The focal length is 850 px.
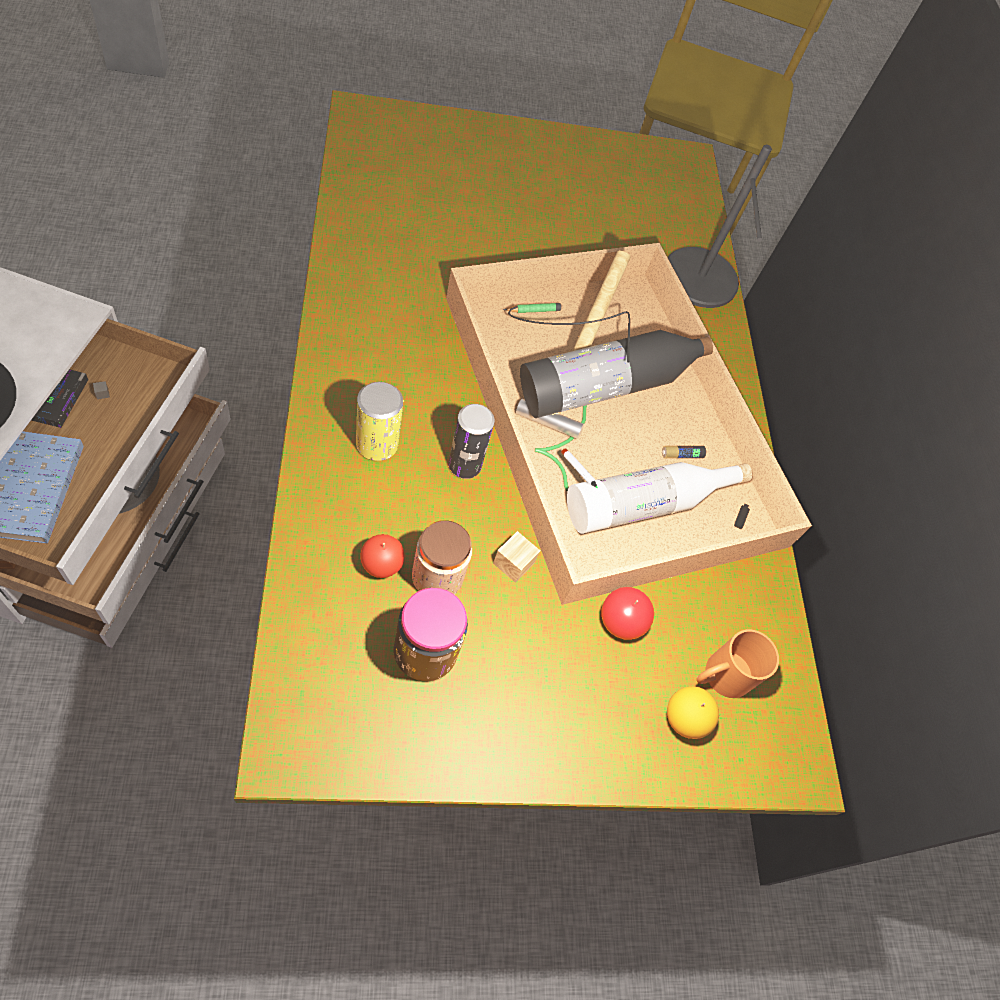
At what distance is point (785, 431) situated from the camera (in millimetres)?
2009

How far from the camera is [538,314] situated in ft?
4.998

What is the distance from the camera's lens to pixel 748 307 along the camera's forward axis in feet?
7.432

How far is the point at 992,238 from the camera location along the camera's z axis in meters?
1.365

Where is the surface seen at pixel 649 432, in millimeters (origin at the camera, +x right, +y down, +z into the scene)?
(252, -114, 1435)

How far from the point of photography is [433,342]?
1.456 m

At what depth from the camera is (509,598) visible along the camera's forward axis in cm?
124.6

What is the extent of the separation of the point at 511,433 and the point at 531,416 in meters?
0.084

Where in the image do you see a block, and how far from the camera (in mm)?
[516,556], 1231 mm

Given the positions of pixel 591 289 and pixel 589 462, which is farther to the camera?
pixel 591 289

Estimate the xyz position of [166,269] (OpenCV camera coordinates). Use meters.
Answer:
(-1.001, -0.692, 2.559)

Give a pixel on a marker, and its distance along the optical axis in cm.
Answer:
[579,468], 129.4 cm

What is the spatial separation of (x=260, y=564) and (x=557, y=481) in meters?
1.072

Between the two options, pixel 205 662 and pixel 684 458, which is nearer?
pixel 684 458

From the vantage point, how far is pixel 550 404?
51.65 inches

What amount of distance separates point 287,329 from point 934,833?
2042 mm

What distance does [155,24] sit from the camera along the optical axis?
2.810 m

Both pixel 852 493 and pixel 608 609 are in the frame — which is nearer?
pixel 608 609

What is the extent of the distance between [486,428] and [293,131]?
2193 mm
